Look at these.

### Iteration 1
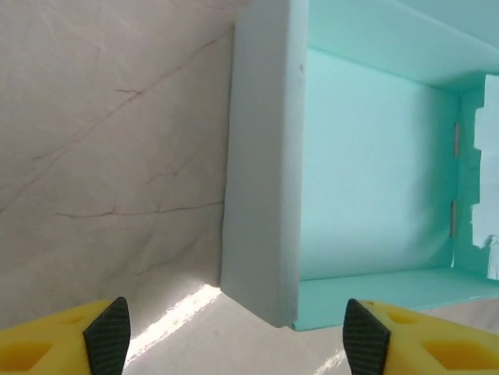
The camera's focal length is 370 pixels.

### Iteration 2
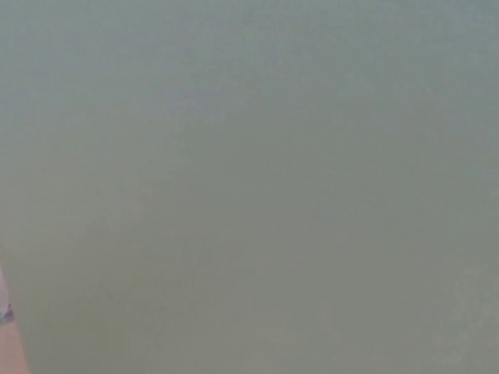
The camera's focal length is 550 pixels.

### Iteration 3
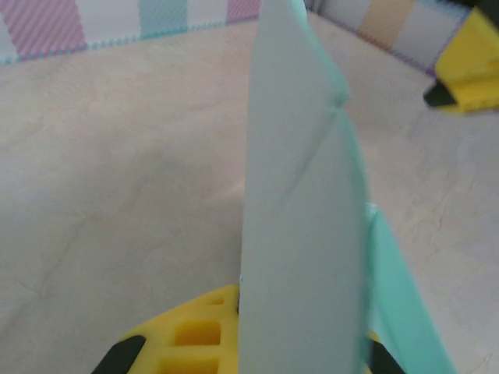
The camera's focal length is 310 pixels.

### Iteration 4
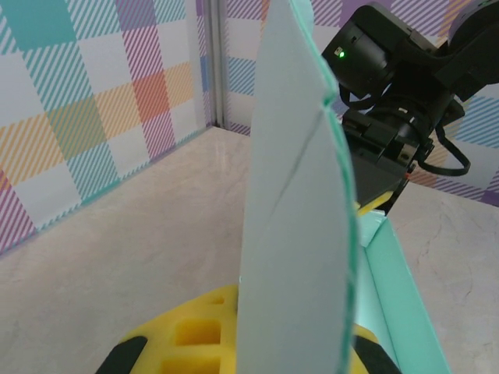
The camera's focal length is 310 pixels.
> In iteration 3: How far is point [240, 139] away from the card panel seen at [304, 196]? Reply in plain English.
From point [240, 139] to the card panel seen at [304, 196] it is 29.6 centimetres.
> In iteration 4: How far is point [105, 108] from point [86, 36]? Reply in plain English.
A string stretched from point [105, 108] to point [86, 36] would measure 11.9 centimetres.
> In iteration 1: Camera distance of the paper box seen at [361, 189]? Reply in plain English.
Relative to the camera, the paper box seen at [361, 189] sits at a depth of 17.4 centimetres.
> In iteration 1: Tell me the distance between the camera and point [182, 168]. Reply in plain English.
The camera sees point [182, 168] at a depth of 12.7 centimetres.
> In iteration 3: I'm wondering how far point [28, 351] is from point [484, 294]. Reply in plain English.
Point [28, 351] lies at a distance from point [484, 294] of about 34.6 centimetres.
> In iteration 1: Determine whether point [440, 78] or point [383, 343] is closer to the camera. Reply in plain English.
Between point [440, 78] and point [383, 343], the one more in the foreground is point [383, 343].
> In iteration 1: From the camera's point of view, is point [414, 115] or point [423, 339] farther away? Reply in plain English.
Between point [423, 339] and point [414, 115], the greater distance from the camera belongs to point [414, 115].
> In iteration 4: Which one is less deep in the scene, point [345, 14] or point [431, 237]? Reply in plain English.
Comparing point [345, 14] and point [431, 237], the smaller distance from the camera belongs to point [431, 237].
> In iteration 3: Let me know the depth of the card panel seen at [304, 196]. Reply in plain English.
The card panel seen at [304, 196] has a depth from the camera of 5.4 centimetres.
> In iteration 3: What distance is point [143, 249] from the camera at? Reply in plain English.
The scene depth at point [143, 249] is 24.0 centimetres.
